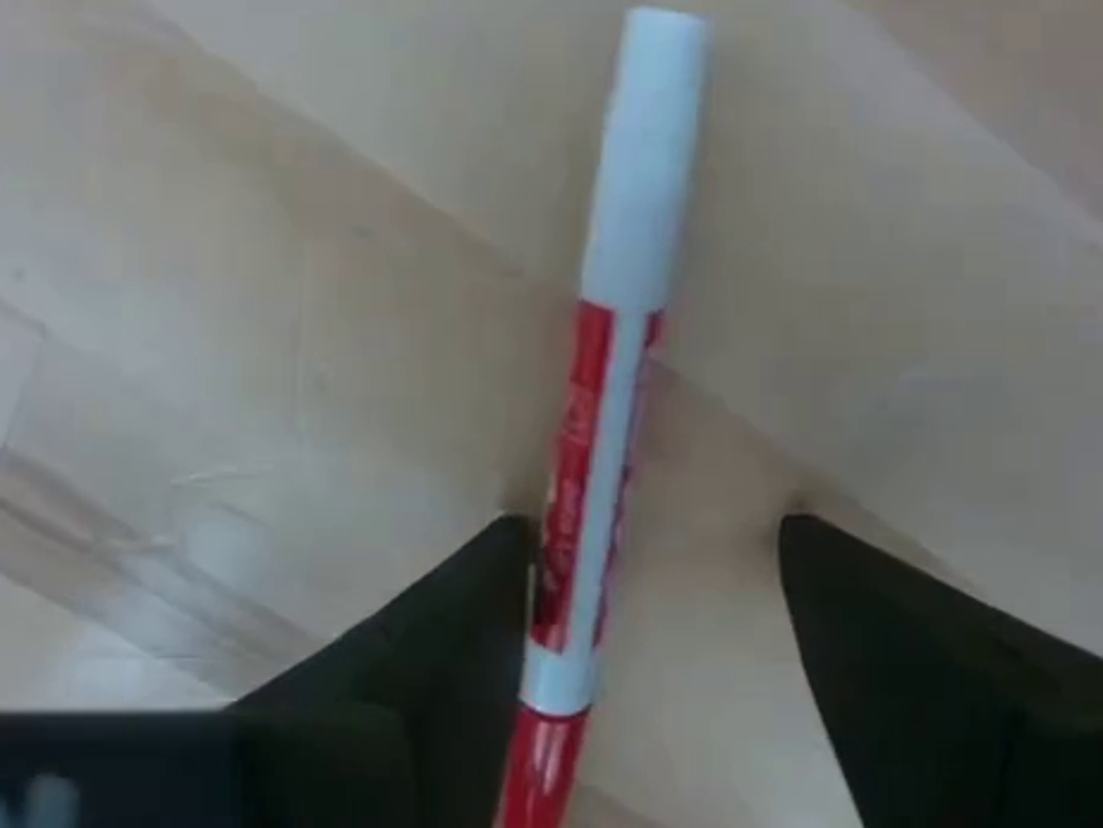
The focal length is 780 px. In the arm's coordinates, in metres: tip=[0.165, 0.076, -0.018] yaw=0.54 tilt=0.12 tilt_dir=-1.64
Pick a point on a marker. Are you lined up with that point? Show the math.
Marker: pixel (594, 429)
Where the gripper would land: (658, 538)
Offset right in the picture ~ -0.009 m
Offset up in the picture ~ 0.023 m
Picture right, in the arm's axes = (cos(yaw), sin(yaw)) = (cos(0.54), sin(0.54)) = (0.858, 0.514)
Picture up, in the arm's axes = (-sin(yaw), cos(yaw)) = (-0.514, 0.858)
Move = offset right * picture right + offset up * picture up = -0.009 * (0.858, 0.514) + 0.023 * (-0.514, 0.858) = (-0.020, 0.015) m
Target = tip + move = (0.165, 0.076) + (-0.020, 0.015) = (0.145, 0.091) m
Distance to move = sqrt((-0.020)**2 + 0.015**2) = 0.025 m
Lined up (within 0.02 m)? 0.025 >= 0.02, so no
